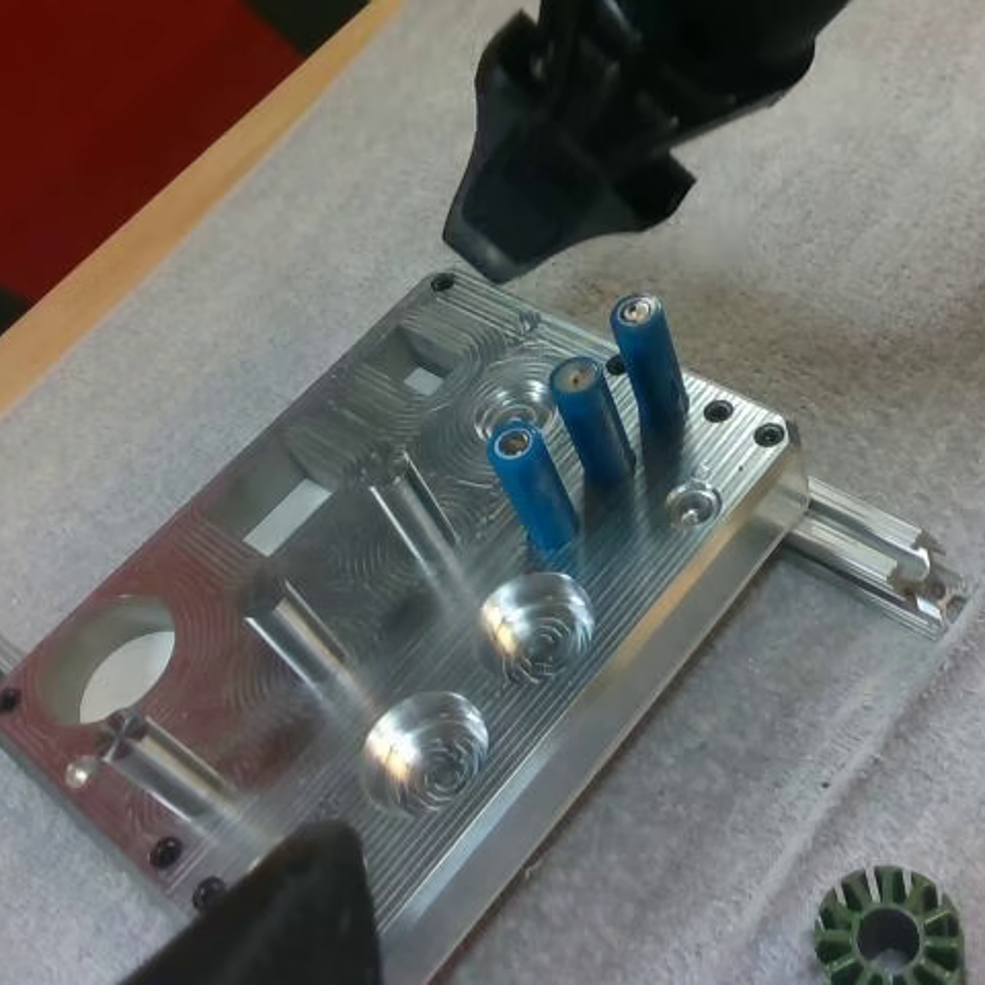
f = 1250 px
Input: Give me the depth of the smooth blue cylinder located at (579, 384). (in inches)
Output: 16 inches
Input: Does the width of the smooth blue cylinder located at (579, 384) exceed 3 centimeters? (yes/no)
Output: no
